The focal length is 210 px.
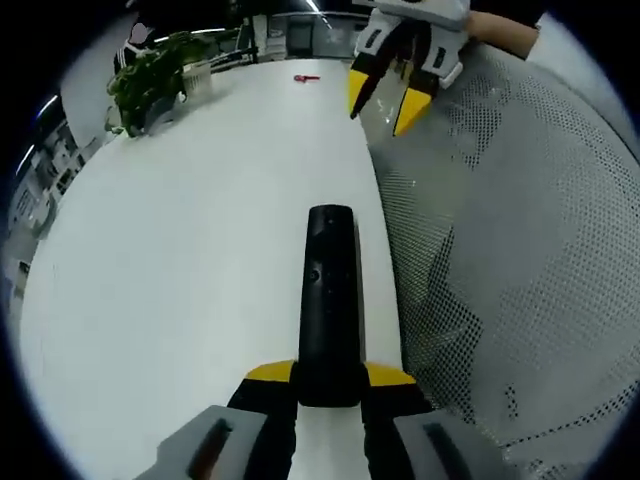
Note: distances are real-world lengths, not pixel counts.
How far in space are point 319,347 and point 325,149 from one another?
0.785 ft

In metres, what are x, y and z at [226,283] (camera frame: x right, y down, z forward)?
(-0.085, 0.022, 0.157)

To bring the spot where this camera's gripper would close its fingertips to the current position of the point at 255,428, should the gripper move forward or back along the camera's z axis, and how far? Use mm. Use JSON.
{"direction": "back", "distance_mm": 78}

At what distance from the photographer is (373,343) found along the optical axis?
0.14 m

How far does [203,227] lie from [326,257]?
13.4cm

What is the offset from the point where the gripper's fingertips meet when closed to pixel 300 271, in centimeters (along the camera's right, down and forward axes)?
(-2.2, -3.9, 4.3)

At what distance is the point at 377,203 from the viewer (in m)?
0.21

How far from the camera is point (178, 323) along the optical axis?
0.14m

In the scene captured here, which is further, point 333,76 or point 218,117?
point 333,76

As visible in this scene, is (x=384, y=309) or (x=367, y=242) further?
(x=367, y=242)

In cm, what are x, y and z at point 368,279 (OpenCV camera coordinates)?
(3.0, 1.8, 16.6)

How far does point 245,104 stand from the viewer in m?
0.36

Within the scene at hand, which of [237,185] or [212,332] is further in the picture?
[237,185]

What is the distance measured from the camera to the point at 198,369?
0.394 feet

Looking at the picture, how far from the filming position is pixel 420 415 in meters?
0.05

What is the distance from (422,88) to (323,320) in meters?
0.20

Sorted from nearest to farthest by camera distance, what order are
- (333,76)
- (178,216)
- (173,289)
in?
1. (173,289)
2. (178,216)
3. (333,76)

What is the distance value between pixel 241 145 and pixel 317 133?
0.12 m

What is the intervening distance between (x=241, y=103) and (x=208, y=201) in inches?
13.70

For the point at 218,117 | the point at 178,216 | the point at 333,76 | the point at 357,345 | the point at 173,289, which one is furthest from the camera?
the point at 333,76

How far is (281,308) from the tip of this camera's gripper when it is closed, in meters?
0.04

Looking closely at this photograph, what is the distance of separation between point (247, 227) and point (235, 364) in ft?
0.40

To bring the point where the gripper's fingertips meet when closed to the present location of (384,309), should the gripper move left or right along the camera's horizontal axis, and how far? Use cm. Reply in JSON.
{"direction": "right", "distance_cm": 4.3}

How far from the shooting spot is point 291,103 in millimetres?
353

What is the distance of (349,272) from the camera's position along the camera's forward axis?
14.6 cm

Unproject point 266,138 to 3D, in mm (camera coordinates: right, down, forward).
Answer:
(-96, -177, 269)

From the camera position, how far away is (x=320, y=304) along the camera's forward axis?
13.2 cm
